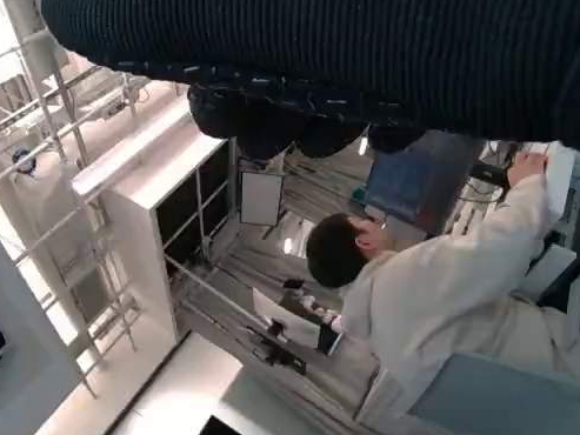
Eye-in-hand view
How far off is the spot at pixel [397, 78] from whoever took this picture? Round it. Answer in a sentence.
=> Judging by eye, the spot at pixel [397, 78] is 7 centimetres from the camera.
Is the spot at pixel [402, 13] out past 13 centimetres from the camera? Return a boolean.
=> false
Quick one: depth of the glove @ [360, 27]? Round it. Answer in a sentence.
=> In this image, the depth of the glove @ [360, 27] is roughly 6 centimetres.
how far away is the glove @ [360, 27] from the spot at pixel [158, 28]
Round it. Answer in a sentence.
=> The real-world distance between the spot at pixel [158, 28] and the glove @ [360, 27] is approximately 3 centimetres.
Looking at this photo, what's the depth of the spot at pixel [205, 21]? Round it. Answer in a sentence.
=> The distance from the camera to the spot at pixel [205, 21] is 7 centimetres.
